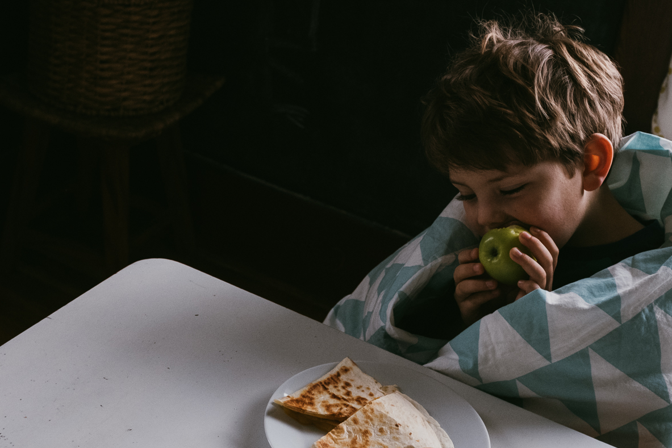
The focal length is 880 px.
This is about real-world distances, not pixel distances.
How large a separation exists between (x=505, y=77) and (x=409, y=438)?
534 mm

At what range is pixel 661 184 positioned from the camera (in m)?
1.24

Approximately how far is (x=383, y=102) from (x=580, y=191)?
92 centimetres

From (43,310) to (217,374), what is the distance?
1.37m

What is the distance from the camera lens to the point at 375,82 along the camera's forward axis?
2.08m

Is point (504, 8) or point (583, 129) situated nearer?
point (583, 129)

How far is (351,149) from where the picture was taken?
219 centimetres

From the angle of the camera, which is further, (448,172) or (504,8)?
(504,8)

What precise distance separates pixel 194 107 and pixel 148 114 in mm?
119

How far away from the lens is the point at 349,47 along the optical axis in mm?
2084

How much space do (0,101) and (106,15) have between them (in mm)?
357

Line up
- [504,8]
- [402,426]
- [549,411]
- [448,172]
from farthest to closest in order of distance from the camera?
[504,8] > [448,172] > [549,411] > [402,426]

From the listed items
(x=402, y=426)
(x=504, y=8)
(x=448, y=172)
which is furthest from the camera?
(x=504, y=8)

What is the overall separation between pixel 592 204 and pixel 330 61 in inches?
38.7

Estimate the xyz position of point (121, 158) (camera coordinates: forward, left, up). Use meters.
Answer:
(2.02, 0.50, 0.15)

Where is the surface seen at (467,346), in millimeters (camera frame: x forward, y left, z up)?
(1058, -154, -144)

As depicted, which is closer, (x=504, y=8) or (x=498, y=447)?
(x=498, y=447)

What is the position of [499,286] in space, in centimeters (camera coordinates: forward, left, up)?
(119, -22, -8)

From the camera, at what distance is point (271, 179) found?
234 cm

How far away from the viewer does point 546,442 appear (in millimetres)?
938

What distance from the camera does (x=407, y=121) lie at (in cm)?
208

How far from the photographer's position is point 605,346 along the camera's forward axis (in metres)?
1.03

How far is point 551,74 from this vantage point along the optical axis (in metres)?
1.20
